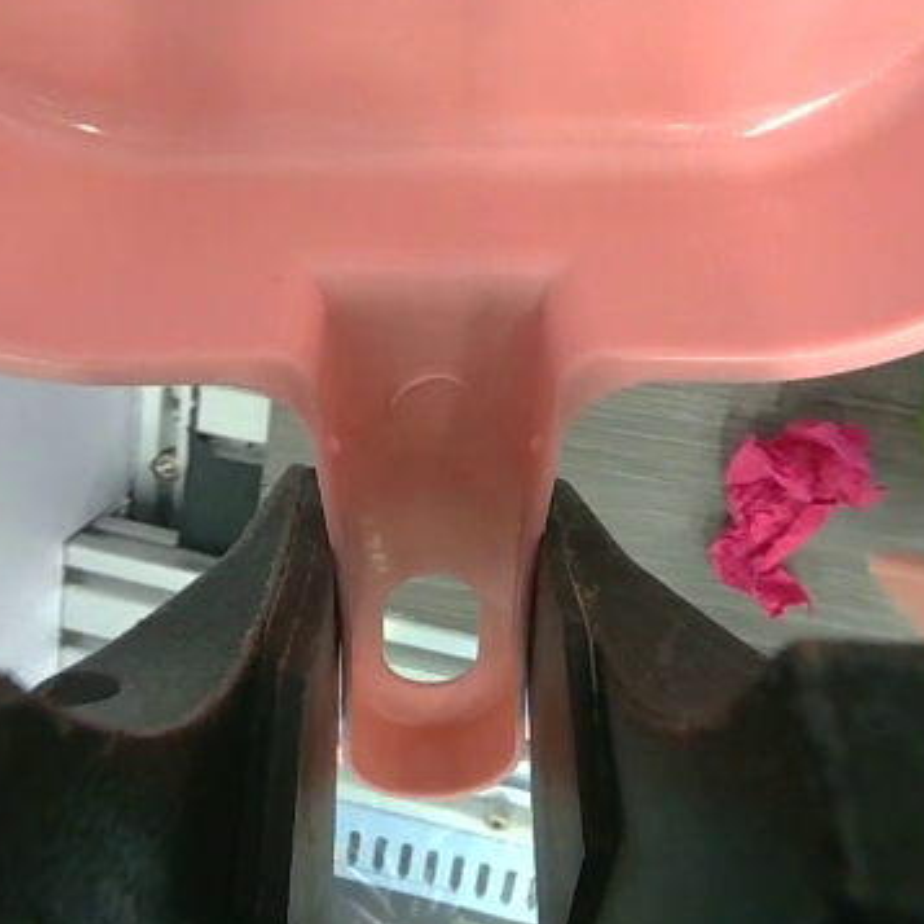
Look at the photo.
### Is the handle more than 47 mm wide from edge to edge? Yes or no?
no

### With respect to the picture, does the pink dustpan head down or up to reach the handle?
down

